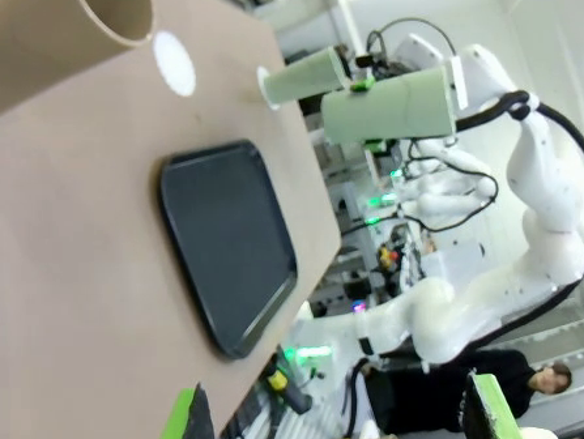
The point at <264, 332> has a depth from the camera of 26.2in.
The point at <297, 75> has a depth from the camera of 37.2in.
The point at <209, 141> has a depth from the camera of 26.4in.
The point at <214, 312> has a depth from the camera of 22.1in.
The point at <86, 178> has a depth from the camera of 16.3in.
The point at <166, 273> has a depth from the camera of 19.5in.
